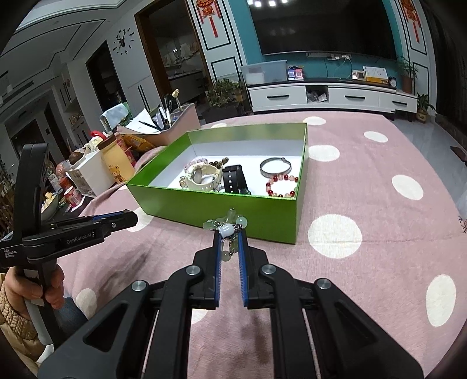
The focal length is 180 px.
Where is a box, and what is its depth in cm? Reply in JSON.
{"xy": [273, 219], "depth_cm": 18.2}
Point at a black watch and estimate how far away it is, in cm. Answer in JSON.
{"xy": [234, 178], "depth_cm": 22.8}
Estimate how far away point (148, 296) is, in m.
0.060
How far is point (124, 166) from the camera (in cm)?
44.5
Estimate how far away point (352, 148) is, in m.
0.319
